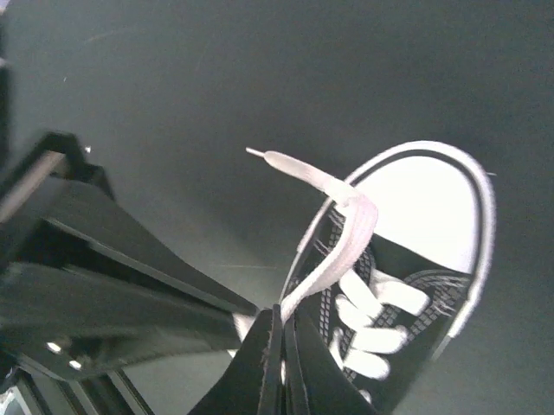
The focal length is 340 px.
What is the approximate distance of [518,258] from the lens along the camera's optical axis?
0.579ft

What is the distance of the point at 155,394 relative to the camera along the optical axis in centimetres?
24.9

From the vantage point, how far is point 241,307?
0.12 meters

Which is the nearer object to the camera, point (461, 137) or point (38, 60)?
point (461, 137)

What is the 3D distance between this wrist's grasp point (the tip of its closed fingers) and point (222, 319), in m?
0.03

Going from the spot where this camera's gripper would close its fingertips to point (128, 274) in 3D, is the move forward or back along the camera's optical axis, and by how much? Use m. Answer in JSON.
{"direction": "forward", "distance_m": 0.021}

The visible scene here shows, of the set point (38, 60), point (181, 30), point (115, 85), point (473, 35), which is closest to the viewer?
point (473, 35)

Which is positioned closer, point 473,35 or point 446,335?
point 446,335

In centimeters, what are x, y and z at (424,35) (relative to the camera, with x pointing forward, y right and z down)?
(21.1, 9.5, -10.9)

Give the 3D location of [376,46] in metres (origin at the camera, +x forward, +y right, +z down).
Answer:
(0.222, 0.068, -0.107)

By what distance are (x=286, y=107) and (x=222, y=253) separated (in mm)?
114

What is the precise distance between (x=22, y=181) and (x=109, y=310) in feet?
0.19

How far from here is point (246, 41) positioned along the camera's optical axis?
26.3 cm

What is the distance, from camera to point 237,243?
0.24 m

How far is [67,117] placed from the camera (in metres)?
0.33

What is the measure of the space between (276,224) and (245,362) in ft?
0.56

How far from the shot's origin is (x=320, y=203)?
0.22 meters

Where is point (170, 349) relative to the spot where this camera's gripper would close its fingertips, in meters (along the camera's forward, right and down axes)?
(0.032, -0.042, 0.020)

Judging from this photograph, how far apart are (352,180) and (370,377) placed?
0.10m

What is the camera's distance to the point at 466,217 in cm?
15.3

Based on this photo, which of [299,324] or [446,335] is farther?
[446,335]

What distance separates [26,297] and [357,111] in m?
0.20

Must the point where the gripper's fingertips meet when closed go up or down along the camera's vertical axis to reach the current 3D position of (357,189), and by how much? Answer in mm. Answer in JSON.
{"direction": "up", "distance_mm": 43}

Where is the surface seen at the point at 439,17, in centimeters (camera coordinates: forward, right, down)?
(20.9, 10.4, -12.0)

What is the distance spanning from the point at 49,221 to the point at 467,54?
0.755 feet

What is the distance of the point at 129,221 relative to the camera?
0.384 ft

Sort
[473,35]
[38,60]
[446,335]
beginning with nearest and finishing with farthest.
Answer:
[446,335]
[473,35]
[38,60]
